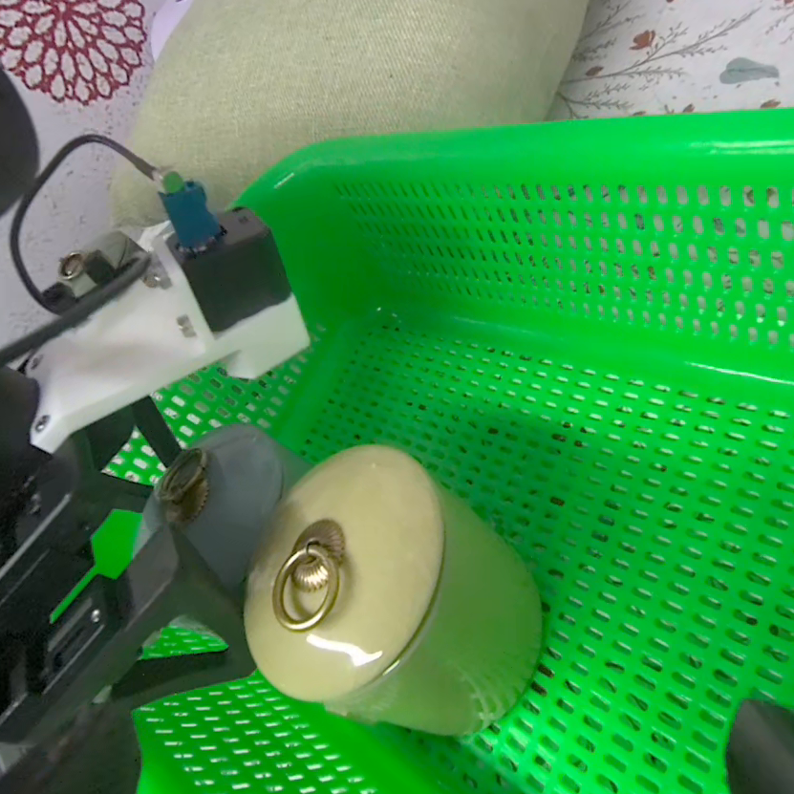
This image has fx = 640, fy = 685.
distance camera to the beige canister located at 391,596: 7.4 inches
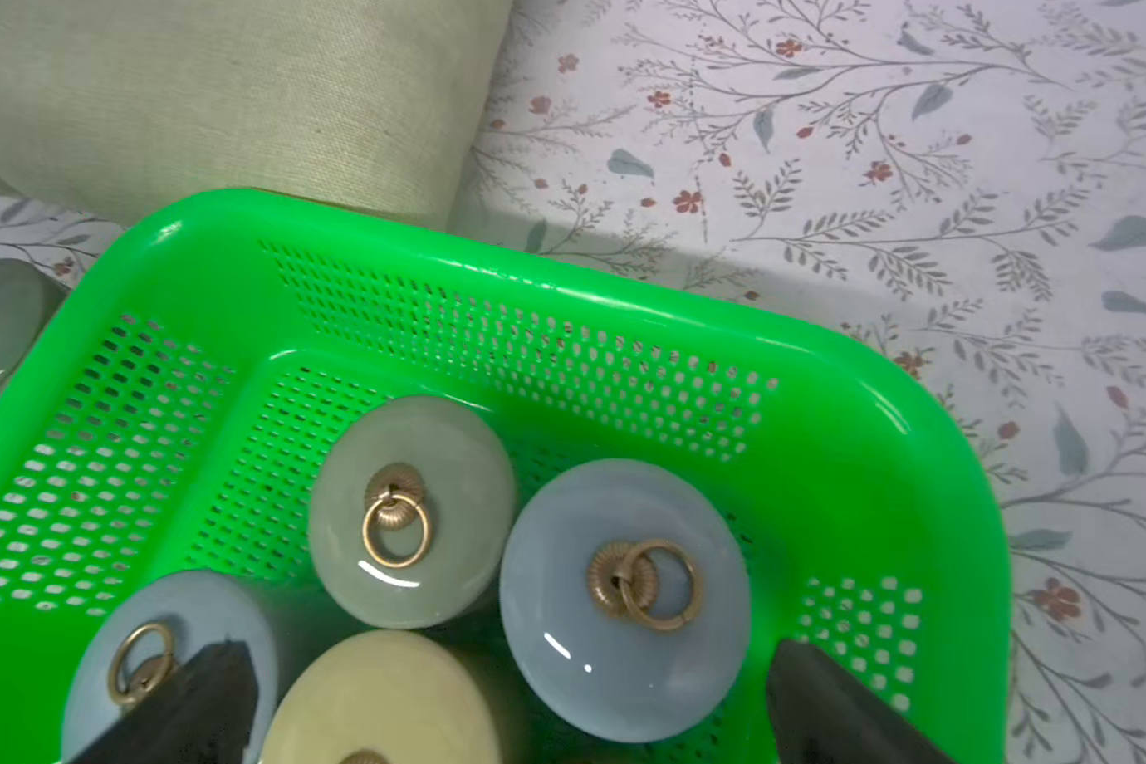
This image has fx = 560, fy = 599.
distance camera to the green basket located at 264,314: 12.6 inches
